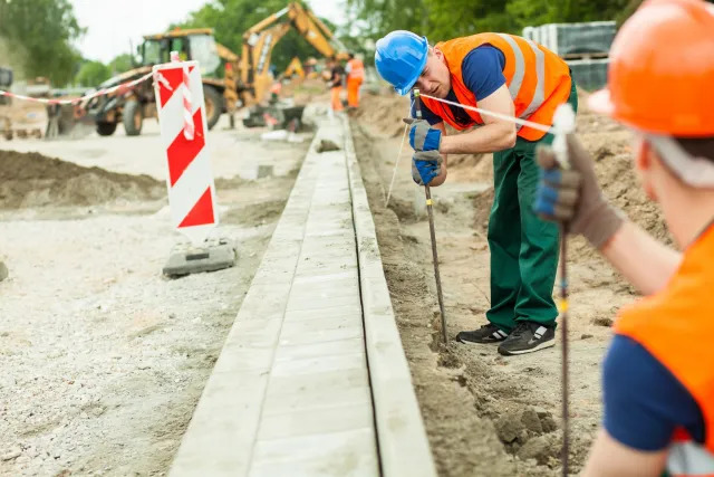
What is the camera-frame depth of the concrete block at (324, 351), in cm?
360.9
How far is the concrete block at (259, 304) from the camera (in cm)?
440.4
